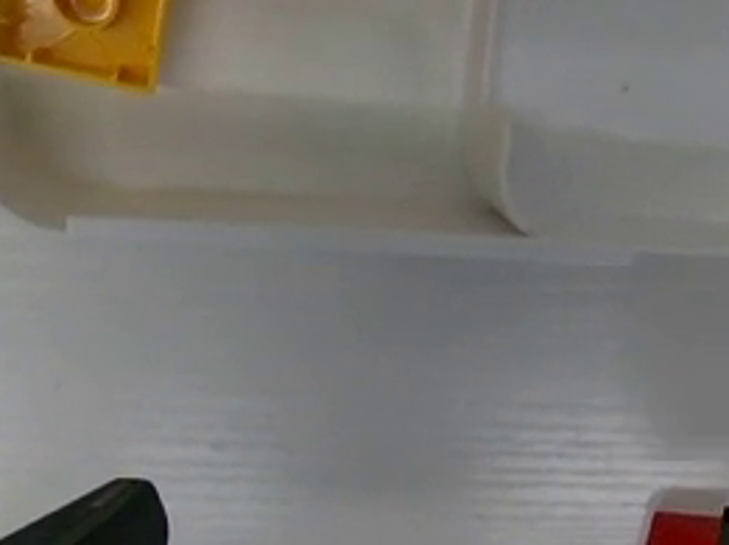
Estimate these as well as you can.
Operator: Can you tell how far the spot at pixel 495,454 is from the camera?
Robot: Roughly 0.29 metres.
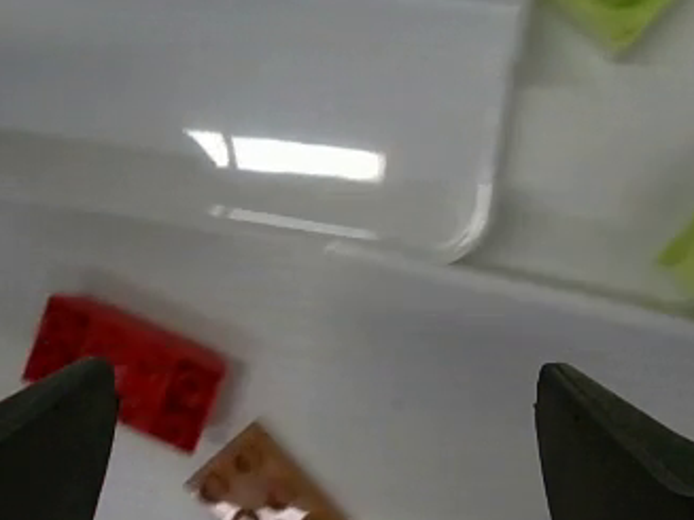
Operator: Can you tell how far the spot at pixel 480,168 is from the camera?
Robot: Roughly 0.26 metres.
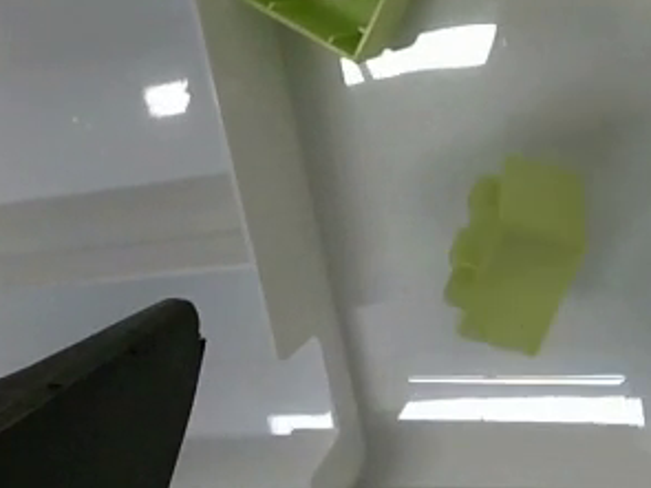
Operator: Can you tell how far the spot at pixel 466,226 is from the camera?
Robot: Roughly 0.22 metres.
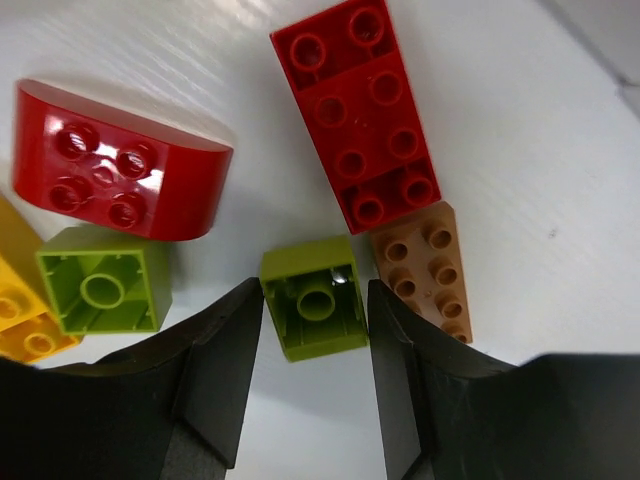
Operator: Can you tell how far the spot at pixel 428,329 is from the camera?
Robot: Roughly 0.09 metres.
